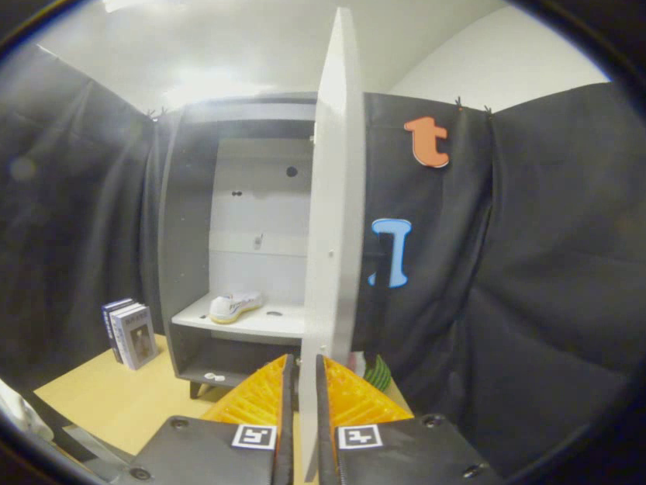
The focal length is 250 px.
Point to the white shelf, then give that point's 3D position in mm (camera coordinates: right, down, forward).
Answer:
(253, 323), at (-164, 222, 562)

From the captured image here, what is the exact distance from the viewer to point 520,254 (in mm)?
720

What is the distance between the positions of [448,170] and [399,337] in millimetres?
831

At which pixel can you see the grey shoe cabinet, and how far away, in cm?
(188, 223), 60.7 cm

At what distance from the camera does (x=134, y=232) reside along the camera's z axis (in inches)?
35.90

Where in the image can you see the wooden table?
(118, 401)

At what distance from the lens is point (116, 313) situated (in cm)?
58.1

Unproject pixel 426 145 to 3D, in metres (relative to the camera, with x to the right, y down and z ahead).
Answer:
(0.427, -0.458, 0.912)

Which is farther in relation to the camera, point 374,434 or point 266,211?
point 266,211

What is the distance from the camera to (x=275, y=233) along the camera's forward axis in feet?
2.605

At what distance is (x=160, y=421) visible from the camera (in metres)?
0.405

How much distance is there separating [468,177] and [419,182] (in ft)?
0.702

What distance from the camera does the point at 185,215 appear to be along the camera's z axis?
590 millimetres

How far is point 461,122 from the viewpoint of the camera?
2.860ft

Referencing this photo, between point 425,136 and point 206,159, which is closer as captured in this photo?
point 206,159

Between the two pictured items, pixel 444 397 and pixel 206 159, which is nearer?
pixel 206 159

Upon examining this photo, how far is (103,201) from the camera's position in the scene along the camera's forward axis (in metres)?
0.732

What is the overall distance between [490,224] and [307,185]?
2.481 feet

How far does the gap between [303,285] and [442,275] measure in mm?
554

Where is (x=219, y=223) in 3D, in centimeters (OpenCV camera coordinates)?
(-33.7, -7.6, 77.9)
